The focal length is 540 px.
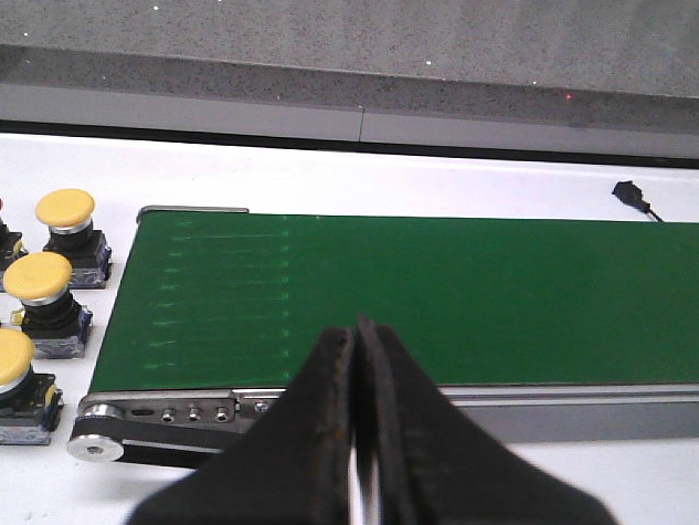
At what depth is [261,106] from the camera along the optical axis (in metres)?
0.556

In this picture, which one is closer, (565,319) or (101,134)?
(565,319)

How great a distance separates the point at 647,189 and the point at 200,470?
645 mm

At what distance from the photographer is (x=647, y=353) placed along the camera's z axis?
351 millimetres

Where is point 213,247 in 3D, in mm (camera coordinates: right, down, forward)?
(-95, -11, 380)

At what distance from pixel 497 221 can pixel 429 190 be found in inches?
5.64

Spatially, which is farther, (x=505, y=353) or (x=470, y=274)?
(x=470, y=274)

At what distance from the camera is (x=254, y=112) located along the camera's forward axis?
0.562 meters

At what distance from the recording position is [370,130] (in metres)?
0.588

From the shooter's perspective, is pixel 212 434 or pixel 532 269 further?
pixel 532 269

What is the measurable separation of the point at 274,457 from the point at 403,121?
1.786 feet

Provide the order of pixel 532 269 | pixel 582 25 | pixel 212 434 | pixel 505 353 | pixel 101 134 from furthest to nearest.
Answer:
1. pixel 582 25
2. pixel 101 134
3. pixel 532 269
4. pixel 505 353
5. pixel 212 434

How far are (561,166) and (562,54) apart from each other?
0.125m

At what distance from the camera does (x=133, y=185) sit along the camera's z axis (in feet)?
1.705

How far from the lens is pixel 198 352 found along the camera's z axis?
0.320 m

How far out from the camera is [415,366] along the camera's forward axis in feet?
0.321

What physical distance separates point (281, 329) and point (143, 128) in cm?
34.7

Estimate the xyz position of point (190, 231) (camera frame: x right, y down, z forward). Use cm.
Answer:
(-11.4, -2.2, 38.8)

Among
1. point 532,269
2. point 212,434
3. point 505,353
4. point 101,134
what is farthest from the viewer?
point 101,134

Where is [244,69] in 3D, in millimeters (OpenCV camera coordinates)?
(-102, -188, 520)

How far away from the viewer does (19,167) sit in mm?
520

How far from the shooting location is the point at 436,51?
1.897ft

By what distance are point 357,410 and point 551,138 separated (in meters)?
0.569
